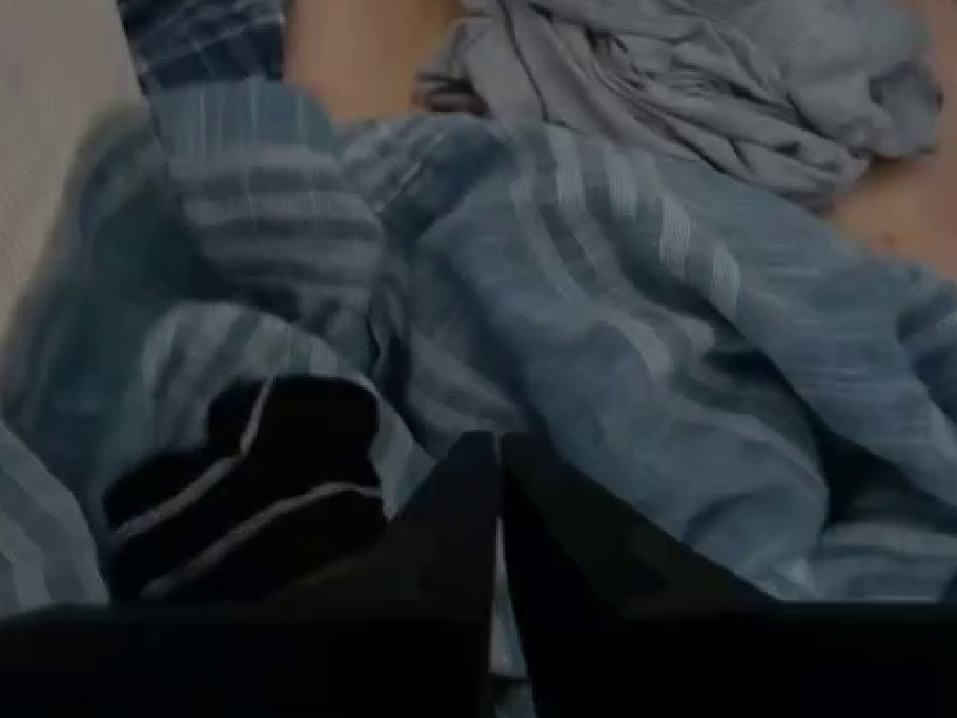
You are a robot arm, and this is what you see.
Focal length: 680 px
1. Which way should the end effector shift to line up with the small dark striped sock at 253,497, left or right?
left
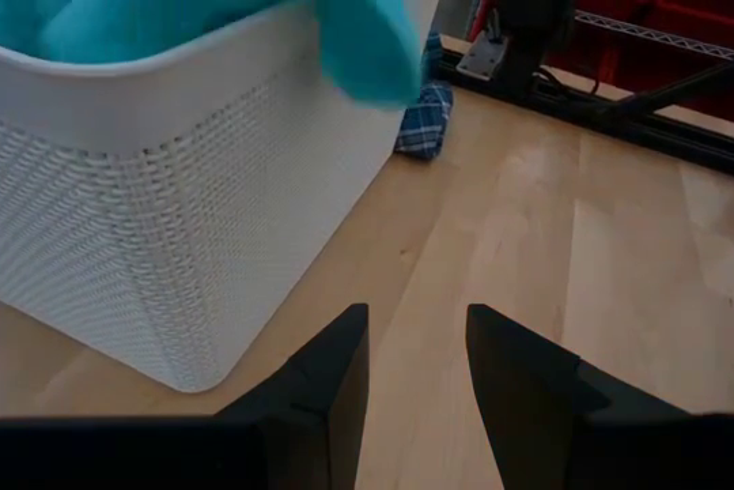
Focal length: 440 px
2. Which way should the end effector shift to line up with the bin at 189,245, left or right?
left
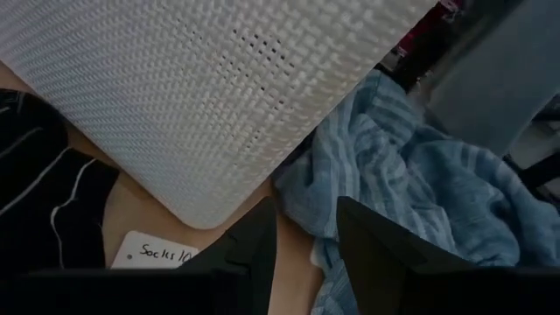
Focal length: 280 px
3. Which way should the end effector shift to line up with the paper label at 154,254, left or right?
left
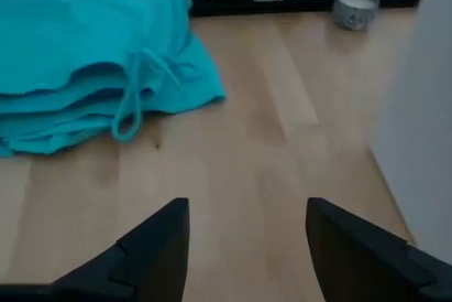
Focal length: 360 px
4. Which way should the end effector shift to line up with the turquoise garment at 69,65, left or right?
left
